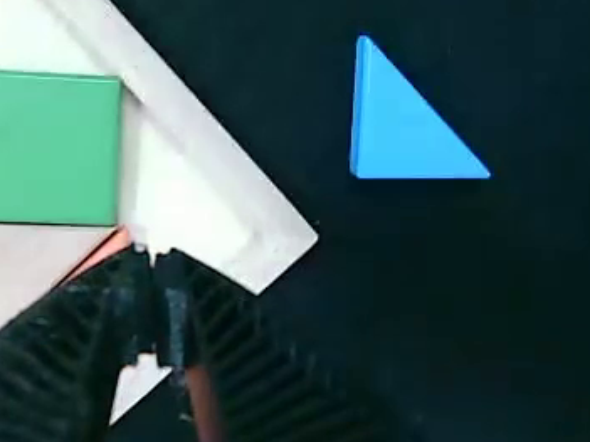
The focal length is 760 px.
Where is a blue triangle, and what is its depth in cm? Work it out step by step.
Position in the image: (400, 128)
Edges: (351, 173), (428, 103)
Size in pixels = sqrt((428 - 351)^2 + (173 - 103)^2) = 104 px
Actual size: about 2.5 cm
Depth = focal length * actual size / size in pixels = 760 * 2.5 / 104 = 18.3 cm
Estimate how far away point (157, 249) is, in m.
0.191
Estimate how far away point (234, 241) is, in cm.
19.2
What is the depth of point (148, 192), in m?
0.188
